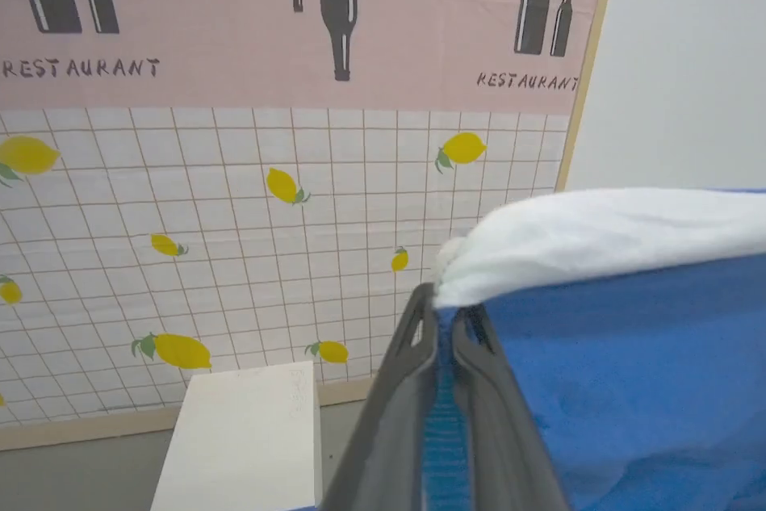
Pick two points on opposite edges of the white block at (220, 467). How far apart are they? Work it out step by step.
True size ≈ 22.5 cm
Opposite edges: (161, 475), (319, 455)
Size in the image = sqrt((319 - 161)^2 + (475 - 455)^2) = 159 px
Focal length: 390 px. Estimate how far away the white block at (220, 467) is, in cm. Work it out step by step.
Distance from the camera = focal length * true size / size in the image = 390 * 22.5 / 159 = 55.2 cm
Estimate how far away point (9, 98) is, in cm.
43.3
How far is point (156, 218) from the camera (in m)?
0.550
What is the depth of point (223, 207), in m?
0.568
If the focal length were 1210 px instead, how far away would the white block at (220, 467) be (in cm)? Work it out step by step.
Distance from the camera = focal length * true size / size in the image = 1210 * 22.5 / 159 = 171.2 cm
